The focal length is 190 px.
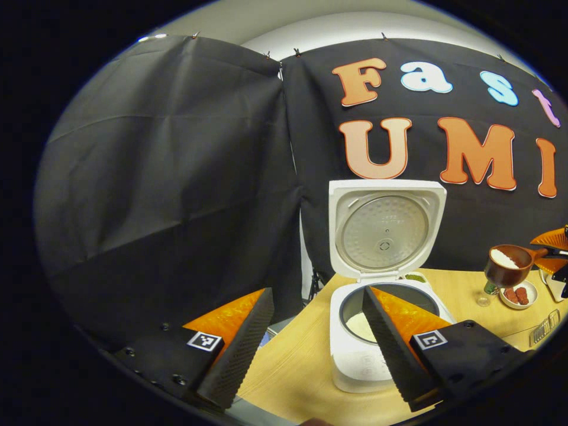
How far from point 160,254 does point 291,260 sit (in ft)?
2.467

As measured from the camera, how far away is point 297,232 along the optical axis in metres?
1.094

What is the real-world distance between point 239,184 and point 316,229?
54.8cm

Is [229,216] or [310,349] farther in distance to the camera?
[229,216]

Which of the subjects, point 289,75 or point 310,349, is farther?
point 289,75

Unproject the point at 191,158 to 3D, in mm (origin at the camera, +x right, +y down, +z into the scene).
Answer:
(-315, -203, 560)

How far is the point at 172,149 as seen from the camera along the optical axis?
499mm

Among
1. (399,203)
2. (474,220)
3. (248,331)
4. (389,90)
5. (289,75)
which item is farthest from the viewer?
(289,75)

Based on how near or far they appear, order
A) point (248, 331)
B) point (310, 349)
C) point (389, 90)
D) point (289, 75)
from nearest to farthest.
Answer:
point (248, 331) → point (310, 349) → point (389, 90) → point (289, 75)

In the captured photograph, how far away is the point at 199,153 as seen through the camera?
58.1cm

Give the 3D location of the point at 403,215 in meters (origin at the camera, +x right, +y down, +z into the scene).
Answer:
(0.229, 0.004, 0.313)

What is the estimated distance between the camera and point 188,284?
561mm

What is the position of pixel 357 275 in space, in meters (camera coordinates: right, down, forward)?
(0.167, 0.166, 0.392)

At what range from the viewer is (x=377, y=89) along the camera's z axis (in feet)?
1.981

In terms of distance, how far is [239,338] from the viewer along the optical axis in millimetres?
76

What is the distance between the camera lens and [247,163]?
0.758m

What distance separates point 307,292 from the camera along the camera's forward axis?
1283 millimetres

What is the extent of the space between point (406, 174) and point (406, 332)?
757mm

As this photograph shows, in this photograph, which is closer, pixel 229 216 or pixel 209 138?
pixel 209 138

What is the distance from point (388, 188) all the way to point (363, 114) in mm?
636

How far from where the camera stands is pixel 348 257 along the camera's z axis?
0.385 meters

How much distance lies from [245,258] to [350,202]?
1.943ft

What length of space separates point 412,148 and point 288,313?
52.72 inches
